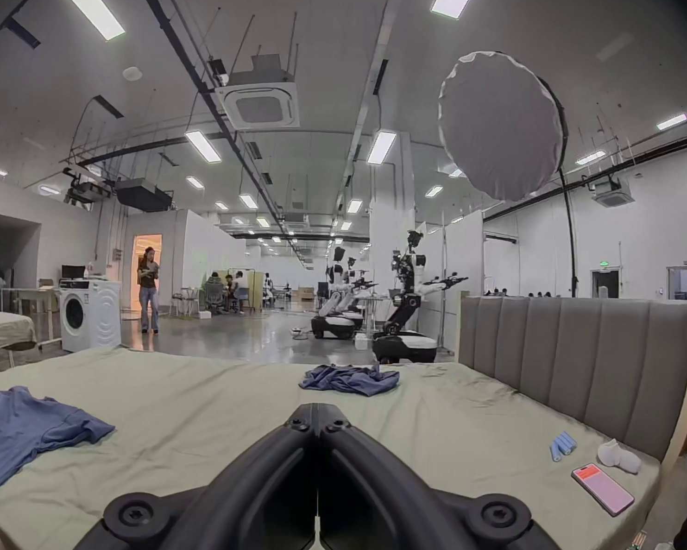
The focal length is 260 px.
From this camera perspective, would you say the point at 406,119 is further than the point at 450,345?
Yes

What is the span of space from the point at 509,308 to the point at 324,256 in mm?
7616

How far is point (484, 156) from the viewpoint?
1.294 metres

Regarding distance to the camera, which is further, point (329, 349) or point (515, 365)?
point (329, 349)

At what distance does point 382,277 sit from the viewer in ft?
21.393

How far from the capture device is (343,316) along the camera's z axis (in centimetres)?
472.8

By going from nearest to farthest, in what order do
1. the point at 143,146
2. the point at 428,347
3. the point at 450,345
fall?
1. the point at 428,347
2. the point at 450,345
3. the point at 143,146

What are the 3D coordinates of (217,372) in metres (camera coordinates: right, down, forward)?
(-0.497, 0.385, 0.917)

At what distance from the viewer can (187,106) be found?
4800 mm

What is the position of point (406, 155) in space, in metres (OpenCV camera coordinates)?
(1.780, -3.319, 6.779)

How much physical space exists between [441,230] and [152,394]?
391.3cm

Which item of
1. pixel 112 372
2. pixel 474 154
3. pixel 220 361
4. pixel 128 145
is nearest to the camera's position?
pixel 112 372

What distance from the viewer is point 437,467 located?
16.27 inches

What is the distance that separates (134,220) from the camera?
6.441 meters

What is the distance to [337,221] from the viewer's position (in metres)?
8.827

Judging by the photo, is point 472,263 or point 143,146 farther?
point 143,146

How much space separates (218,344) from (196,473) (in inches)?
141.43

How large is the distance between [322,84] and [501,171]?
527.6 cm

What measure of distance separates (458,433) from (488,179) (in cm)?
135.9

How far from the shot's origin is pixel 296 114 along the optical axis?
3.328m

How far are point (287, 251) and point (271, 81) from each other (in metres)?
5.833

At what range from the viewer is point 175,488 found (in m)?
0.272

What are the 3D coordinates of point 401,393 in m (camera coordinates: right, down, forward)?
(0.210, 0.408, 0.849)
